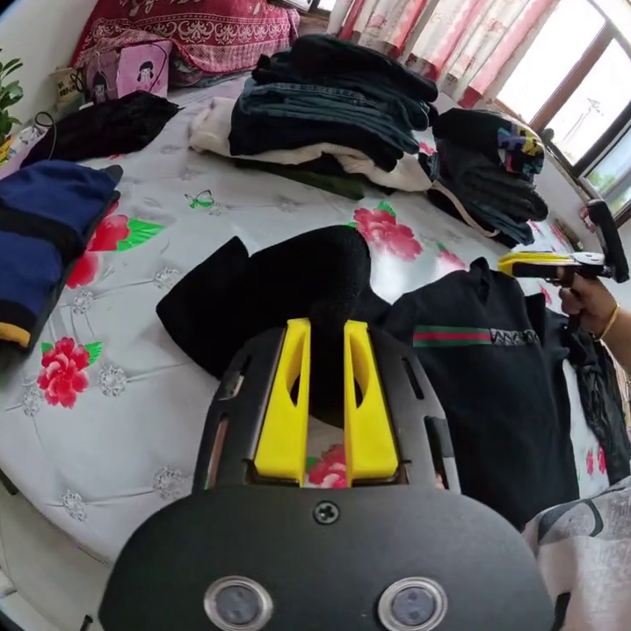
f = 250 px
Prompt: Which is the far one, the spot at <424, 146> or the spot at <222, 161>?
Response: The spot at <424, 146>

Prompt: Estimate how far from the lens the spot at <237, 417> is. Report lengths in centimetres.
Response: About 7.3 centimeters

Prompt: Tell me the distance from the viewpoint to the spot at <169, 204>. Report lengths in centimetres.
Response: About 28.7 centimeters

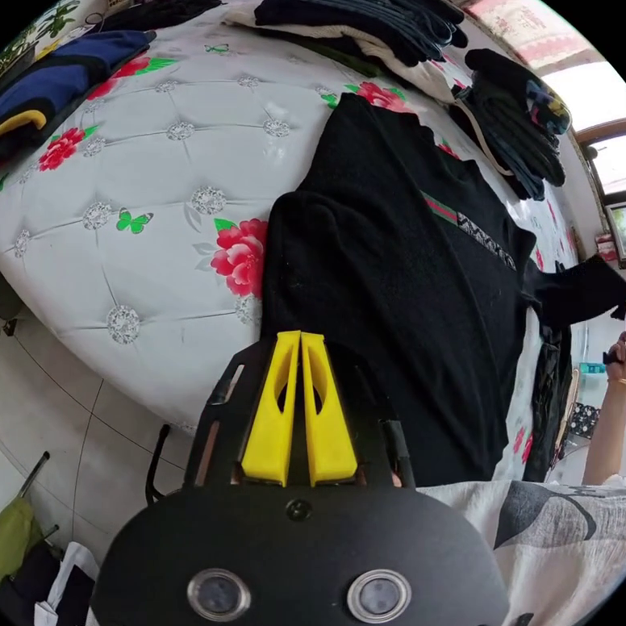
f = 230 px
Prompt: Which is the far one, the spot at <322, 135> or the spot at <319, 532>?
Response: The spot at <322, 135>

Prompt: Estimate how far from the lens the spot at <340, 146> is. Report lengths in centimetres.
Response: About 20.5 centimeters

Prompt: Tell me the distance from the viewpoint to the spot at <494, 397>. Report lengths in centimetres.
Response: About 26.7 centimeters

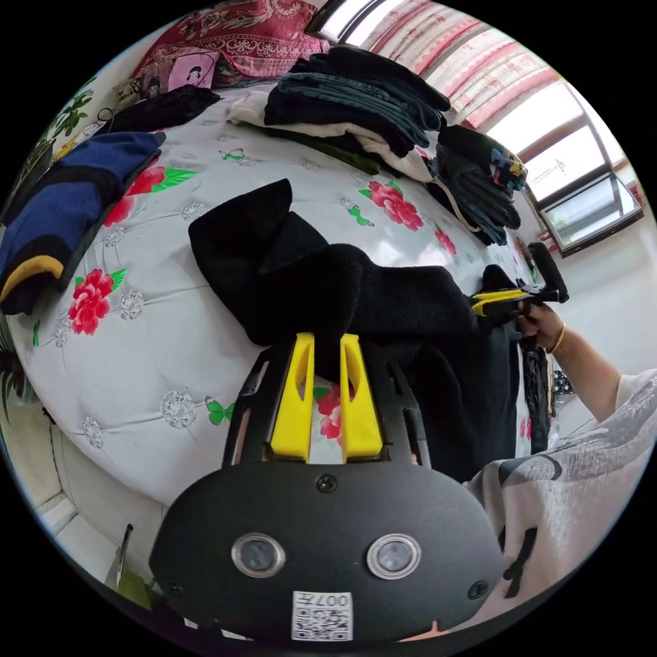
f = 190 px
Prompt: Which is the far one, the spot at <185, 404> or the spot at <425, 489>?
Response: The spot at <185, 404>

Prompt: Estimate how far from the lens the spot at <371, 400> is. Report lengths in centimetres.
Response: About 7.8 centimeters

Prompt: Tell me the distance from the viewpoint to the spot at <406, 206>. Report lengths in centimetres.
Response: About 31.8 centimeters

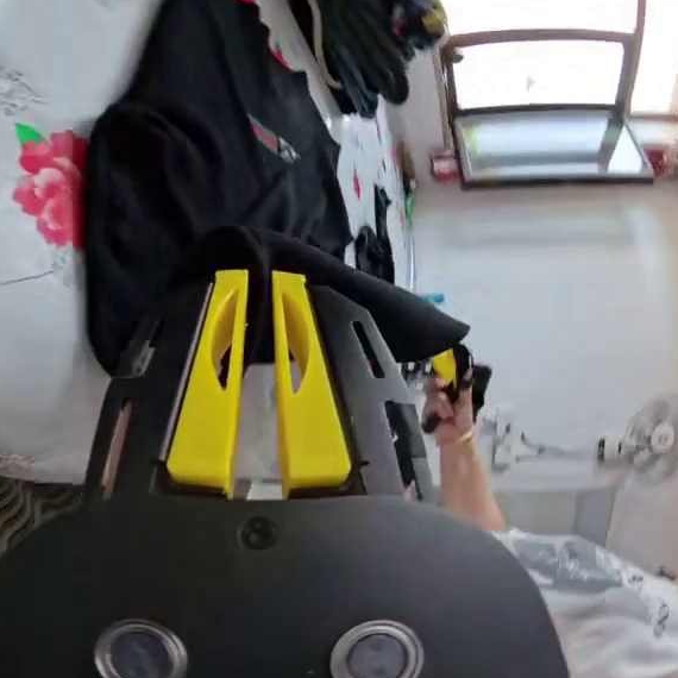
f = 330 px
Prompt: Which is the far one, the spot at <516, 481> or the spot at <121, 234>?
Response: The spot at <516, 481>

Prompt: Estimate how far from the lens the spot at <77, 521> is. Report lengths in centimetres.
Response: About 4.4 centimeters

Prompt: Tell me the distance from the viewpoint to the spot at <67, 132>. Report lengths in centimetres.
Response: About 11.9 centimeters

